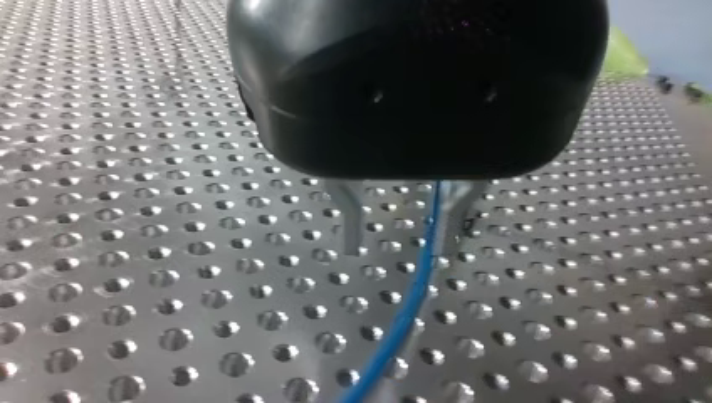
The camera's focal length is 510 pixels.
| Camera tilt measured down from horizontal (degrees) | 29 |
